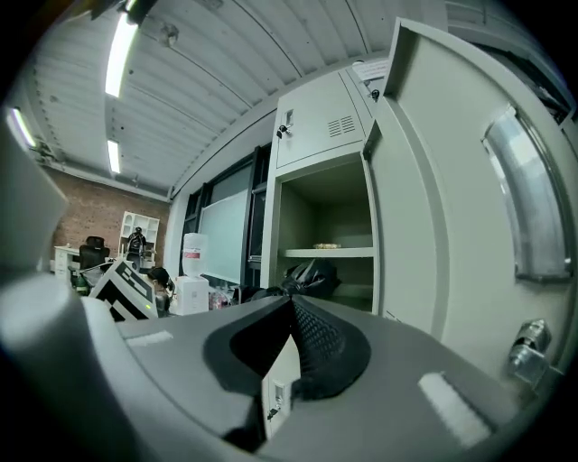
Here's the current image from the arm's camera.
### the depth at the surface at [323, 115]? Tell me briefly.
Maybe 12.8 inches.

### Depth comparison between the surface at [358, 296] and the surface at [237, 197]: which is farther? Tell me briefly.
The surface at [237, 197], it's more distant.

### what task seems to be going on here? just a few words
reaching into an open cabinet

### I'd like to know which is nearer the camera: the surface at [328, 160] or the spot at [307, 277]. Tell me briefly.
the spot at [307, 277]

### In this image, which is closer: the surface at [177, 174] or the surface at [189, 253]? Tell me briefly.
Looks like the surface at [189, 253].

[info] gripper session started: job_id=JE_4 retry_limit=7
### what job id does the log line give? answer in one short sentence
the job id is JE_4.

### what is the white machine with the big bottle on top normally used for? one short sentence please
it's normally used for dispensing drinking water.

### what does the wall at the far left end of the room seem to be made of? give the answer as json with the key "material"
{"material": "brick"}

